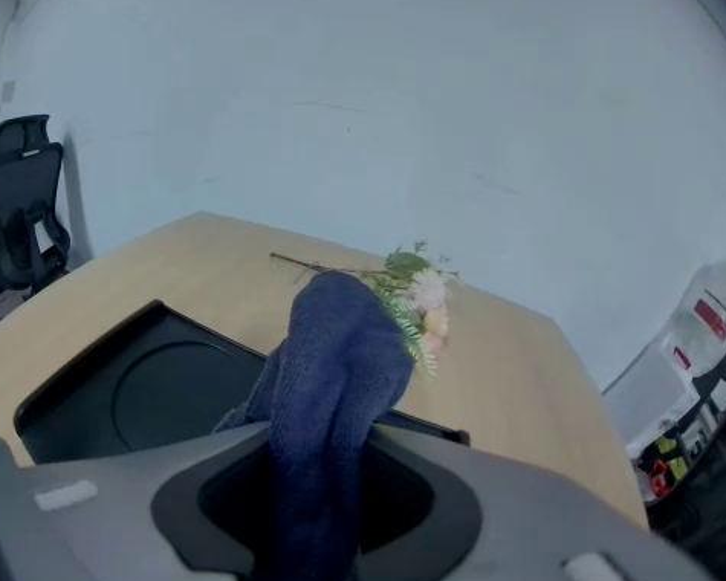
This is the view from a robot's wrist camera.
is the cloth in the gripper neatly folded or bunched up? it's bunched up and hanging loosely.
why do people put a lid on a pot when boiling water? it keeps the heat in so the water boils faster.
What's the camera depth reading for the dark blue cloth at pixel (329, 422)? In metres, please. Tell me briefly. It's roughly 0.077 m from the lens.
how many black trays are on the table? there's one black tray on the table.
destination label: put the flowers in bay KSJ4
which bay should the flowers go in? the flowers should go in bay KSJ4.
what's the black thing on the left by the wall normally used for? it's an office chair, so it's for sitting on.
